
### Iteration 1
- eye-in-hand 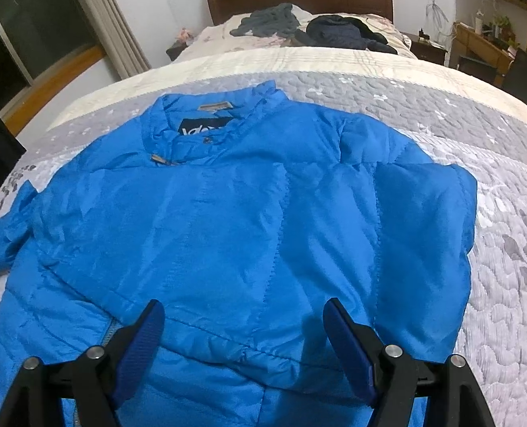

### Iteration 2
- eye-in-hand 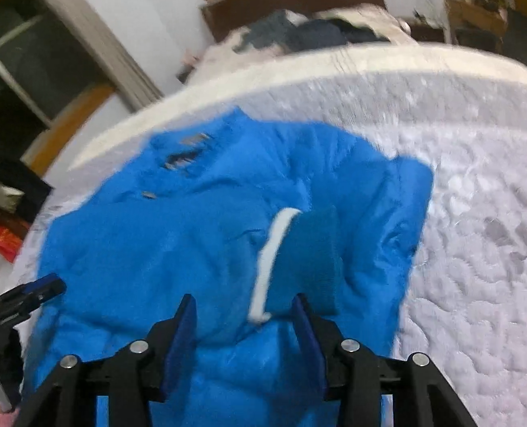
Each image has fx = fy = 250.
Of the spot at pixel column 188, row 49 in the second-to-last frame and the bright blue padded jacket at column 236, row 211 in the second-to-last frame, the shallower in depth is the bright blue padded jacket at column 236, row 211 in the second-to-last frame.
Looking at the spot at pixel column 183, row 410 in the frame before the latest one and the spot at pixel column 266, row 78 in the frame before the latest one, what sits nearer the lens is the spot at pixel column 183, row 410 in the frame before the latest one.
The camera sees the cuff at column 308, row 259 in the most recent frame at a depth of 13.1 cm.
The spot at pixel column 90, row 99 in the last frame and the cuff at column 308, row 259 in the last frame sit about 211.7 cm from each other.
